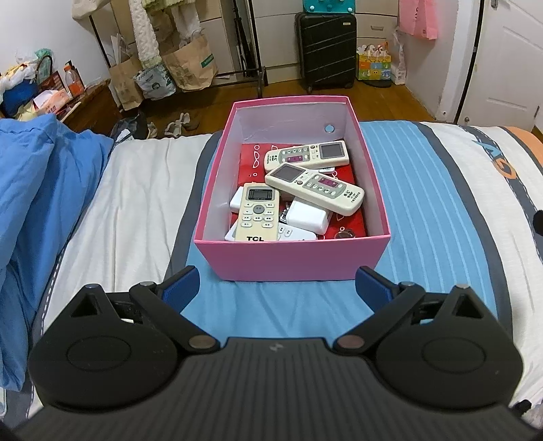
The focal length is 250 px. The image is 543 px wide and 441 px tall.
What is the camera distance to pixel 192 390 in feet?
0.142

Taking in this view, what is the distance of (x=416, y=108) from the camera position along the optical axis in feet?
4.505

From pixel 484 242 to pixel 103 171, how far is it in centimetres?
84.1

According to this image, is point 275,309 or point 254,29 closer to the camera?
point 275,309

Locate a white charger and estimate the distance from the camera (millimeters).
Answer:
(307, 219), 351 millimeters

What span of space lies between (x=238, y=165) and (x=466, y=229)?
421 millimetres

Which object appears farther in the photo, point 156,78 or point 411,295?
point 156,78

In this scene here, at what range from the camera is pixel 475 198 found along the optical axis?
363 mm

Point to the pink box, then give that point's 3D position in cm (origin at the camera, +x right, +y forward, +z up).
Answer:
(292, 258), at (1.9, 27.7, -5.3)

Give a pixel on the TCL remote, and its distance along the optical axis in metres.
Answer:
(257, 213), 0.357 metres

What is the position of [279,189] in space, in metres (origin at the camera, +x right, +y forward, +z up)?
(0.007, 0.389, 0.033)

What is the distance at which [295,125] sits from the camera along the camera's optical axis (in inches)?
18.26

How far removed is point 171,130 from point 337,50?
1.130 metres

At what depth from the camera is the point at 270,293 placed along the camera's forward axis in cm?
32.6

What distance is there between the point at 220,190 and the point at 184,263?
12.9 centimetres

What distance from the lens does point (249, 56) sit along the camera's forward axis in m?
1.677

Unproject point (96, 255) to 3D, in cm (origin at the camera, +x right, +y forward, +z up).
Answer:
(-34.5, 39.6, -8.8)

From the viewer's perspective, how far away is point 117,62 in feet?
4.007

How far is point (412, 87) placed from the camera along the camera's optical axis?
1477mm

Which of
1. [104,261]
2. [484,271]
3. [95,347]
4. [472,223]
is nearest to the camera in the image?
[95,347]
